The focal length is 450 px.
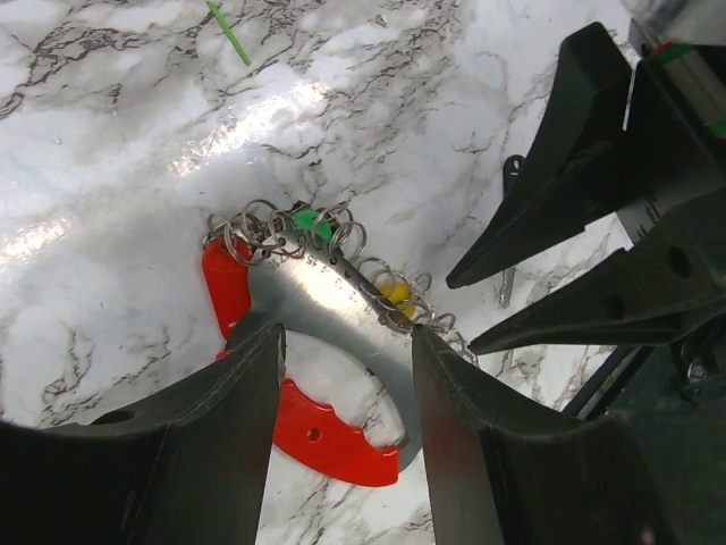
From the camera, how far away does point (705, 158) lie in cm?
10.0

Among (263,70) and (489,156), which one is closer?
(263,70)

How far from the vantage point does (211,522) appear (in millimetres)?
79

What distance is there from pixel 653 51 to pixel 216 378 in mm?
131

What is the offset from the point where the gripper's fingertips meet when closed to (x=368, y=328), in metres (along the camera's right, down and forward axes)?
(0.007, 0.007, 0.080)

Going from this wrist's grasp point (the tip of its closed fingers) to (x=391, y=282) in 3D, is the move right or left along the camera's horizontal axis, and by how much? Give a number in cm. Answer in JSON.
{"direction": "right", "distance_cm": 2.0}

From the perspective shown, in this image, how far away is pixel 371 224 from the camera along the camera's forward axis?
22.8cm

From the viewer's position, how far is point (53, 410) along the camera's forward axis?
6.45 inches

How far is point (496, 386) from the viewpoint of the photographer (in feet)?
0.303

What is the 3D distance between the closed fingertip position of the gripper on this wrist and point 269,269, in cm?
6.8

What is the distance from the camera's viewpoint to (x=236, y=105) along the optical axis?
0.192 meters

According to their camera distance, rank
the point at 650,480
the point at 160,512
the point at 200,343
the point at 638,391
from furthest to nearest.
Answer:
the point at 638,391
the point at 200,343
the point at 160,512
the point at 650,480

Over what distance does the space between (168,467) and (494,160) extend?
25.1cm

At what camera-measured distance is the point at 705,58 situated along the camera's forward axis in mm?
103

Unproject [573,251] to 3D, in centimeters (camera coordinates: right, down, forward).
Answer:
(14.5, -1.8, 30.9)

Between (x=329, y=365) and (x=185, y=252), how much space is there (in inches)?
3.38

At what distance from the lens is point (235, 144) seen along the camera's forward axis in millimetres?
192

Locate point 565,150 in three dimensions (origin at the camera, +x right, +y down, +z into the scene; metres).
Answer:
(0.062, -0.040, 0.138)

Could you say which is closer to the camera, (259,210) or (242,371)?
(242,371)

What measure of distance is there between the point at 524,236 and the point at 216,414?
5.53 inches

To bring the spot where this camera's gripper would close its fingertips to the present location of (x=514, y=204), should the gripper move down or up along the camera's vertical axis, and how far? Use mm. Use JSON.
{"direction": "up", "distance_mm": 46}

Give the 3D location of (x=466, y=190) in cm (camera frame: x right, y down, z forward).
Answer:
(5.9, -5.1, 25.8)

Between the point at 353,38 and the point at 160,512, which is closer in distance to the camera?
the point at 160,512

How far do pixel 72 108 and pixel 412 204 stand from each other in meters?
0.156

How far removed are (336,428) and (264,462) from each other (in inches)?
3.99

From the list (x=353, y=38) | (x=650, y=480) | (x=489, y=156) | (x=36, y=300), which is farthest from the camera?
(x=489, y=156)

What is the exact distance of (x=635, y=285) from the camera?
123mm
